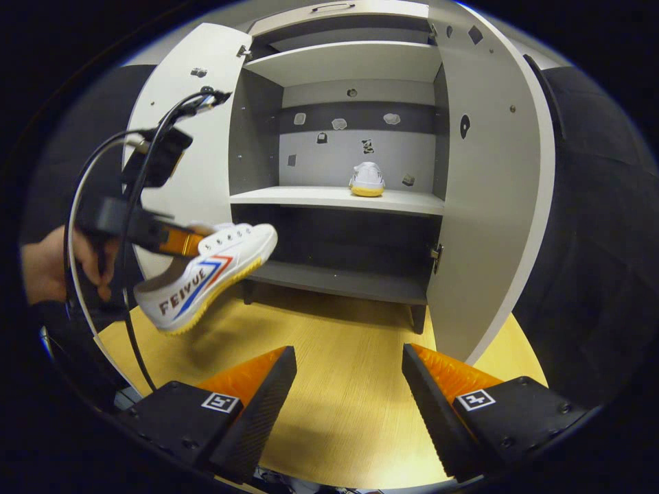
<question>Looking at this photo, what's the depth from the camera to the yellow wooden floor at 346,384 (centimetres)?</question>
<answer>33.0 cm</answer>
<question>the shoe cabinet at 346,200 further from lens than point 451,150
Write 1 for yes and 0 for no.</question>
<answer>1</answer>
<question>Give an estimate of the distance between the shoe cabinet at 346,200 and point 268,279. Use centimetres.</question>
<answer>26.7 cm</answer>
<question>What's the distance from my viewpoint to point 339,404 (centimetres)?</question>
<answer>28.4 cm</answer>
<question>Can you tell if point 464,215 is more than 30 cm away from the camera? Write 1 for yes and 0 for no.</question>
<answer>0</answer>
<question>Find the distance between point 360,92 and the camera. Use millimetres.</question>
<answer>504 mm</answer>
